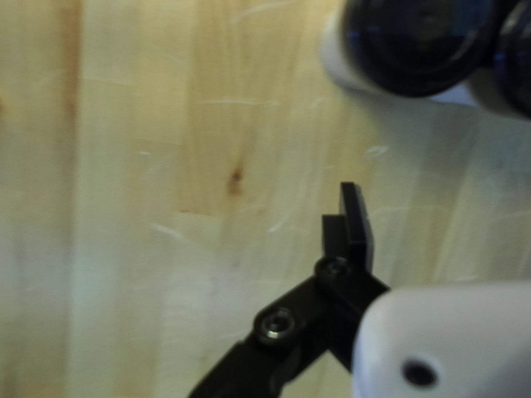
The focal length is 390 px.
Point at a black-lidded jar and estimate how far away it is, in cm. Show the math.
Position in the image: (423, 44)
Edge pixels: (342, 48), (488, 48)
Apparent size = 488 - 342 = 146 px
Actual size ≈ 4.3 cm
Distance = focal length · actual size / apparent size = 390 · 4.3 / 146 = 11.5 cm
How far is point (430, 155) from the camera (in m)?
0.236
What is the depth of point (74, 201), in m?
0.229
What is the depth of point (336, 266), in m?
0.117
